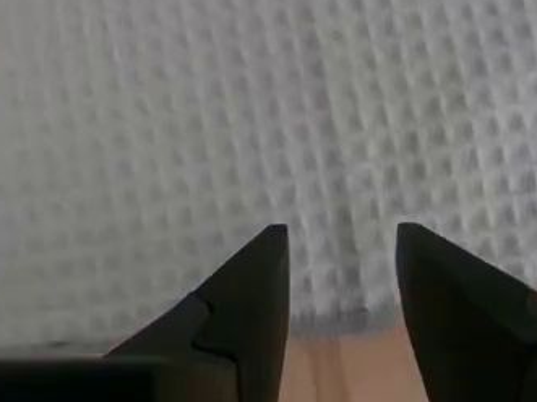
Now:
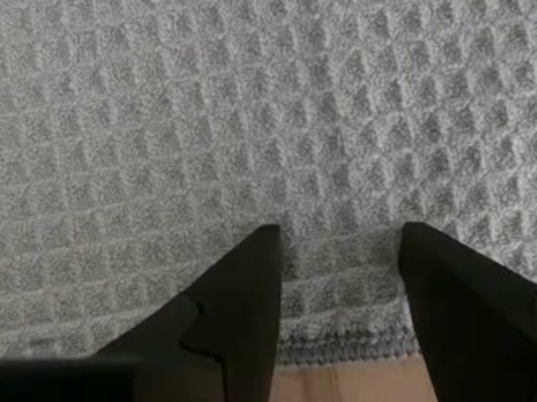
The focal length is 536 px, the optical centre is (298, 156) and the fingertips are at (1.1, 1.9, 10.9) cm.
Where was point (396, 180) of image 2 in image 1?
[384, 185]
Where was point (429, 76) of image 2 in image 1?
[409, 101]
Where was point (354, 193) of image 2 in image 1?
[350, 195]
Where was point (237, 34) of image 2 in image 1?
[255, 68]
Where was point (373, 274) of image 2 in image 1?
[369, 261]
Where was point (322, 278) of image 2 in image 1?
[326, 264]
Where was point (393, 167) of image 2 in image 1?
[382, 174]
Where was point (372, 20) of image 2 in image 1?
[362, 57]
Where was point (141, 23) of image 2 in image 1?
[178, 60]
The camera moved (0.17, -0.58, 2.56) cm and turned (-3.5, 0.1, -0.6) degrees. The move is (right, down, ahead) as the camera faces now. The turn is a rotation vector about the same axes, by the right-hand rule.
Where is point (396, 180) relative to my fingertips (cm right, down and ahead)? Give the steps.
In image 1: (384, 185)
Lens distortion: small
Corrected for the turn = (384, 185) rotated by (3.5, -0.1, 0.6) degrees = (383, 153)
Shift in y = 153 − 180 = -27 px
Pixels from centre = 153 − 156 = -3 px
Depth = (focal length × move down − pixels from centre × move ahead) / shift = (536 × (-0.58) − (-3) × 2.56) / (-27) = (-310.88 − (-7.68)) / (-27) = -303.2 / (-27) = 11.2 cm
Right of the camera = (x − centre x) × depth / focal length = (396 − 298) × 11.2 / 536 = 2.0 cm
Down from the camera = (y − centre y) × depth / focal length = (180 − 156) × 11.2 / 536 = 0.5 cm
From the fingertips = (right, down, depth) − fingertips = (2.0, 0.5, 11.2) − (1.1, 1.9, 10.9) = (0.9, -1.4, 0.3) cm
Is that point where the fingertips would close? maybe
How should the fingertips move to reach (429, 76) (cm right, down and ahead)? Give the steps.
In image 1: (409, 101)
Lens distortion: small
Corrected for the turn = (409, 101) rotated by (3.5, -0.1, 0.6) degrees = (410, 69)
Shift in x = 410 − 429 = -19 px
Pixels from centre = 410 − 298 = 112 px
Depth = (focal length × move right − pixels from centre × move ahead) / shift = (536 × 0.17 − 112 × 2.56) / (-19) = (91.12 − 286.72) / (-19) = -195.6 / (-19) = 10.3 cm
Right of the camera = (x − centre x) × depth / focal length = (429 − 298) × 10.3 / 536 = 2.5 cm
Down from the camera = (y − centre y) × depth / focal length = (76 − 156) × 10.3 / 536 = -1.5 cm
From the fingertips = (right, down, depth) − fingertips = (2.5, -1.5, 10.3) − (1.1, 1.9, 10.9) = (1.4, -3.4, -0.6) cm
Is that point where the fingertips would close? no
